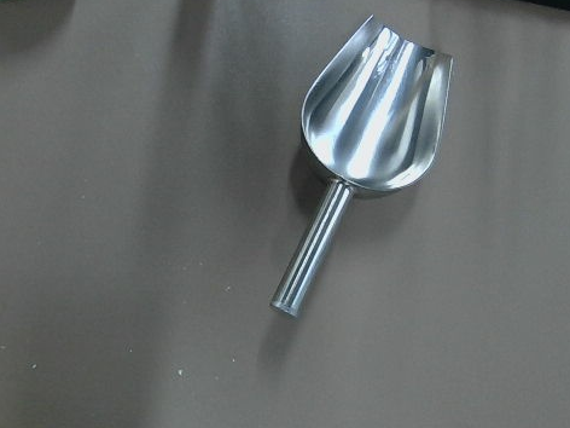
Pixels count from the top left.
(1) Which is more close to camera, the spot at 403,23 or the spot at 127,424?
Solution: the spot at 127,424
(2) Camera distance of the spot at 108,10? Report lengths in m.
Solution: 0.415 m
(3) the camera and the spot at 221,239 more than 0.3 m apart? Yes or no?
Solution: yes
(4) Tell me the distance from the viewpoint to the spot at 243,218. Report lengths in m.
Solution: 0.401 m
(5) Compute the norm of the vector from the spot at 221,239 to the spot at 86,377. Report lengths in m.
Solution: 0.130 m
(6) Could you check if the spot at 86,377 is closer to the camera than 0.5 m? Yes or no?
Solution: yes
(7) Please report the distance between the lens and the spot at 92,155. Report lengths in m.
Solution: 0.394 m
